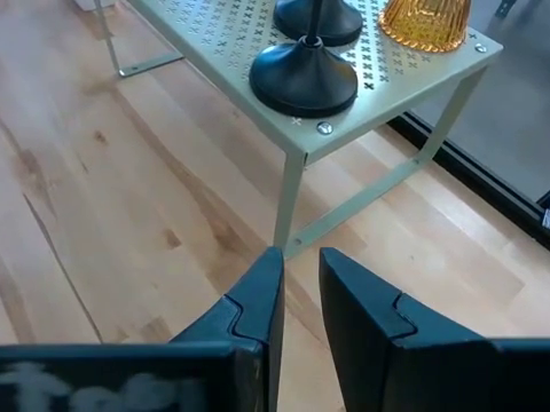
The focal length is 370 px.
the surface at (x=194, y=61) distance to camera: 256 millimeters.
viewer distance to the surface at (x=426, y=144): 399 millimeters.
depth to the surface at (x=169, y=268): 303 millimeters.
camera-to-surface at (x=470, y=231) distance: 357 millimeters.
the surface at (x=194, y=61) → the surface at (x=2, y=203) length: 216 millimeters.
